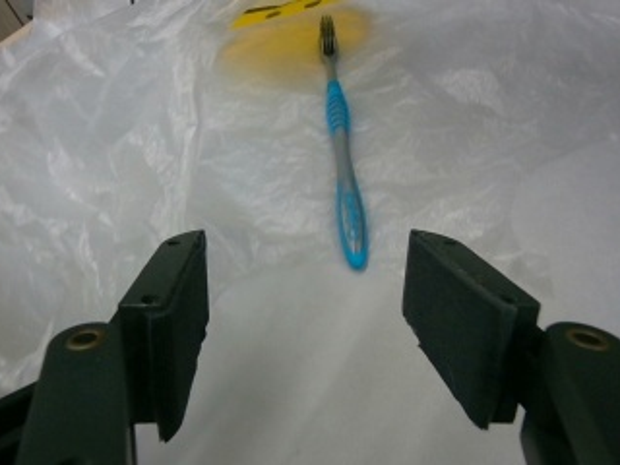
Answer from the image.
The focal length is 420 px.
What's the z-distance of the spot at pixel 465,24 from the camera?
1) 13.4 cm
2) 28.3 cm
2) 28.3 cm
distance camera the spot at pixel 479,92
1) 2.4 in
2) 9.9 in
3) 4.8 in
2) 9.9 in
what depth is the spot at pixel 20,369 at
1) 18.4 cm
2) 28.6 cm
1) 18.4 cm
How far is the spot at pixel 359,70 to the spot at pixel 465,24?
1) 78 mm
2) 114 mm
1) 78 mm
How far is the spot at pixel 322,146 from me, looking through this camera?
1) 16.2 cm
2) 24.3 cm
2) 24.3 cm
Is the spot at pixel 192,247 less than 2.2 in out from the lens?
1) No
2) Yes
1) No
